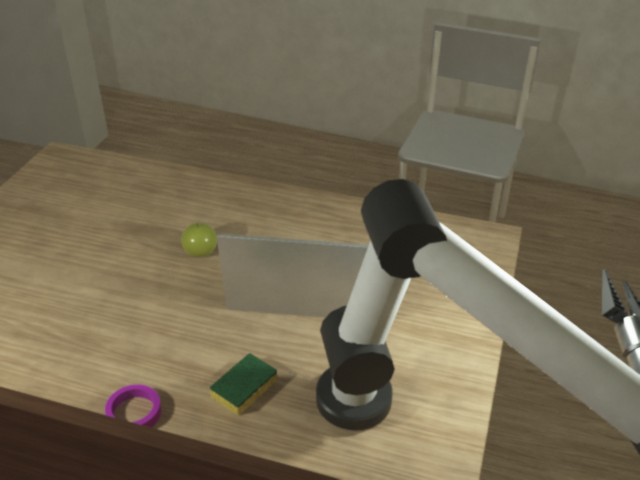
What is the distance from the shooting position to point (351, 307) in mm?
1271

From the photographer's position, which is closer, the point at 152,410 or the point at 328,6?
the point at 152,410

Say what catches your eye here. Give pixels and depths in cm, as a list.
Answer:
- sponge (243,383): 143.0 cm

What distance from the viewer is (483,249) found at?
178.9 centimetres

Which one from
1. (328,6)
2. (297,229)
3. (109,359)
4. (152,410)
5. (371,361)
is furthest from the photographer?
(328,6)

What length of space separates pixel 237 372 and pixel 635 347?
70.5 cm

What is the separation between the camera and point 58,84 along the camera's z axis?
362.4 cm

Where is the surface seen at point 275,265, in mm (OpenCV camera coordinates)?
(-88, 51, 1513)

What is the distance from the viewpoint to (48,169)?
80.48 inches

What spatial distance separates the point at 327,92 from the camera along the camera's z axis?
388.8cm

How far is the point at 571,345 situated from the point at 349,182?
260.5 centimetres

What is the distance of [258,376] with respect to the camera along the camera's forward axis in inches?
56.82

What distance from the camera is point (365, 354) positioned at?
127.3 centimetres

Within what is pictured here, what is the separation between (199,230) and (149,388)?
42.3cm

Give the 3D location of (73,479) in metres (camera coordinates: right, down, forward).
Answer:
(-0.273, 0.265, 0.845)

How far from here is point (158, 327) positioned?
5.196 feet

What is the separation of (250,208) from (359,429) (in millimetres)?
723

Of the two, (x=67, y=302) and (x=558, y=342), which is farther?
(x=67, y=302)
